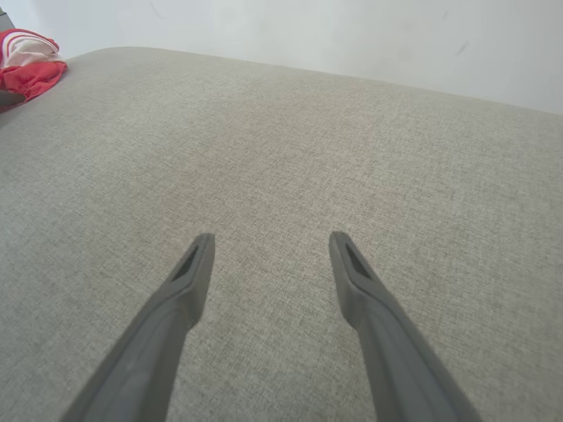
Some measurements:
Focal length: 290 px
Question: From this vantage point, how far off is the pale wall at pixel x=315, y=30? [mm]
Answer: about 487 mm

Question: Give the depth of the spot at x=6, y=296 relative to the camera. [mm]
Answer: about 132 mm

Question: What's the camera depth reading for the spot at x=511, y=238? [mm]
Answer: about 135 mm

